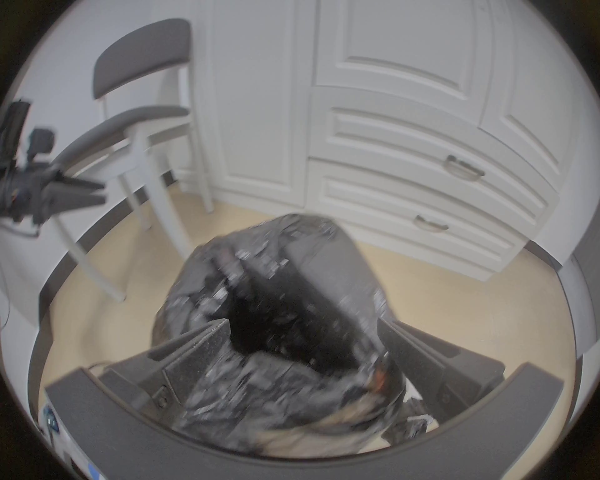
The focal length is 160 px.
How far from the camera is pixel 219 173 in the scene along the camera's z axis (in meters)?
0.595

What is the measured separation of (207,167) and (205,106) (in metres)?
0.255

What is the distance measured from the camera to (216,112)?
41.5 centimetres

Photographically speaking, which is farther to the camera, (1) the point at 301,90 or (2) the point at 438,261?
(2) the point at 438,261

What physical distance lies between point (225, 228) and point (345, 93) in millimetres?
577

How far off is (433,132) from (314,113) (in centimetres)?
28.0

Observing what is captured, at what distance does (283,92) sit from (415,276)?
26.14 inches

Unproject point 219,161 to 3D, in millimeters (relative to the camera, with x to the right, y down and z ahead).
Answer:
(-311, -306, 553)

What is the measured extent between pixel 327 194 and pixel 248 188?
12.12 inches

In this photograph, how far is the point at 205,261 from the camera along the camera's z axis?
0.579ft

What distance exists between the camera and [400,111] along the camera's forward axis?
0.255 m

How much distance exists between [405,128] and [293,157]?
0.304 metres

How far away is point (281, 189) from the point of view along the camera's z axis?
53.9cm

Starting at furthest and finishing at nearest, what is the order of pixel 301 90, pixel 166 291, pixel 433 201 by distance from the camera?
pixel 166 291
pixel 433 201
pixel 301 90

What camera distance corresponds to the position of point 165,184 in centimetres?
86.5

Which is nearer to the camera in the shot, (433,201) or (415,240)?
(433,201)

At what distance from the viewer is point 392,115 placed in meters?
0.268

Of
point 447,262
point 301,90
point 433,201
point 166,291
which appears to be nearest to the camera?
point 301,90

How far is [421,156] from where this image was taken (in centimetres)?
29.6

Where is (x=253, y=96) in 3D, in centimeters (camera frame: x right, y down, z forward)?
(-12.9, -40.3, 35.3)

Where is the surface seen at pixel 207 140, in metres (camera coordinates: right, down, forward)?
(-0.353, -0.381, 0.506)

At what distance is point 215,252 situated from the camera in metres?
0.187

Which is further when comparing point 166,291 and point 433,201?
point 166,291
